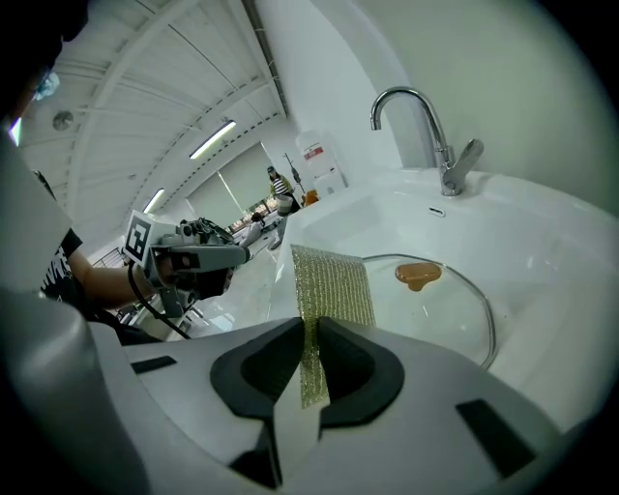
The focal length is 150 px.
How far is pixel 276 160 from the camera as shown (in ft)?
12.259

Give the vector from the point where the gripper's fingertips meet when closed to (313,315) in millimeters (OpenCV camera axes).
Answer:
(9, 3, 4)

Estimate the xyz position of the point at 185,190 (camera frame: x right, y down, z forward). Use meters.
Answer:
(-4.190, -1.844, 3.810)

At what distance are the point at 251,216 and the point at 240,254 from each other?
481.7cm

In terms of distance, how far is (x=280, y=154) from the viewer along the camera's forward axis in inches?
143.94

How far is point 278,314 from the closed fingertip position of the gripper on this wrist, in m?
0.117

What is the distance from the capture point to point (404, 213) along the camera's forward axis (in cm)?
40.0

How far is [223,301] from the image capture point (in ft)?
7.302

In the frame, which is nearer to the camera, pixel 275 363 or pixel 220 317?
pixel 275 363

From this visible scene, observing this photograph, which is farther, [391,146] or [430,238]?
[391,146]

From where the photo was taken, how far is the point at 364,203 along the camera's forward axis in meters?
0.549

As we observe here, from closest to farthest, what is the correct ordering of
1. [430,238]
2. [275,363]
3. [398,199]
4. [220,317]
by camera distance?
[275,363]
[430,238]
[398,199]
[220,317]

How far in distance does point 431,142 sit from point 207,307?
3370 mm

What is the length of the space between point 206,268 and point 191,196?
18.712ft

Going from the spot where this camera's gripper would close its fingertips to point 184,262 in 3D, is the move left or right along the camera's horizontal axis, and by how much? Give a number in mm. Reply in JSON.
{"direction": "left", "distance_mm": 161}

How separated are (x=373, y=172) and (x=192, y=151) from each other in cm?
418.6

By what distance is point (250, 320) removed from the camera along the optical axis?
1.640m

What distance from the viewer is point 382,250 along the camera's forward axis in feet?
1.428

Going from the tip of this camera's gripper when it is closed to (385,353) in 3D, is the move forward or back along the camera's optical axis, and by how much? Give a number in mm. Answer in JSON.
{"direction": "back", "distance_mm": 50}

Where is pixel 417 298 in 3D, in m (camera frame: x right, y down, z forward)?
(0.231, 0.113, 0.266)

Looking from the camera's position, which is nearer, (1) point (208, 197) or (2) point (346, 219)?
(2) point (346, 219)

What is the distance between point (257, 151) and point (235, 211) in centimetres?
199.8

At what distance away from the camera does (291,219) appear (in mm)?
681

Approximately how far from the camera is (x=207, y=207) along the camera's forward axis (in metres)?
4.219

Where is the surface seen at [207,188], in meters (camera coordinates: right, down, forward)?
(-3.329, -1.874, 3.948)

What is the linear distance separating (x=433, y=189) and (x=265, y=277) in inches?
92.62

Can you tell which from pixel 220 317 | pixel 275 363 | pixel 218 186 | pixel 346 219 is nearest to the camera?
pixel 275 363
